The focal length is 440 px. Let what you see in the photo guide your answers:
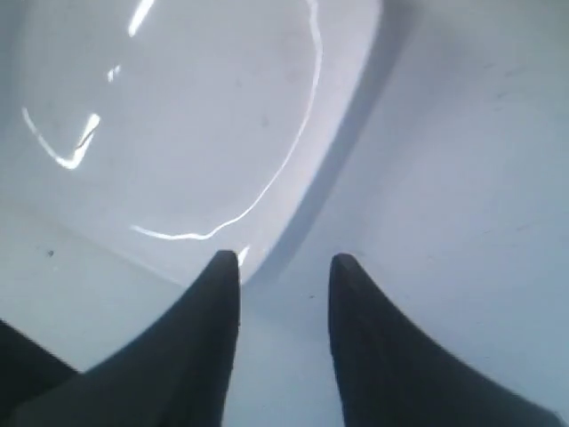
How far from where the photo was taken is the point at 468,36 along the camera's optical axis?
24.7cm

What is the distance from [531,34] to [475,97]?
0.142 ft

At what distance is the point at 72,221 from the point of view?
30.9 centimetres

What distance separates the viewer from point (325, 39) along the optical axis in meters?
0.261

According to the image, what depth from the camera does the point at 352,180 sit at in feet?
0.882

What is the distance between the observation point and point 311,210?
0.277 meters

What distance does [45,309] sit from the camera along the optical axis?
322 millimetres

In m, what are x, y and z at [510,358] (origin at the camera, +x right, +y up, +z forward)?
(0.134, -0.097, 0.261)

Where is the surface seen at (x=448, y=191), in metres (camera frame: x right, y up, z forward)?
(0.097, 0.001, 0.258)

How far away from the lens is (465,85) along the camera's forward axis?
249 millimetres

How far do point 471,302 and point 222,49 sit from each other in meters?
0.217

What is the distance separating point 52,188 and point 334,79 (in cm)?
20.9

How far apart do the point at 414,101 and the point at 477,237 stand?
3.45 inches

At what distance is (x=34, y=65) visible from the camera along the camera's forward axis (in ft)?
0.985

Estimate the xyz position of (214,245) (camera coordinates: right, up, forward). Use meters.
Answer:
(-0.046, -0.034, 0.292)

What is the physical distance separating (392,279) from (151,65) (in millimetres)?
205

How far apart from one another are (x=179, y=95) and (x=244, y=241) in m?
0.103

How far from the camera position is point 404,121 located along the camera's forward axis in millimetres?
257
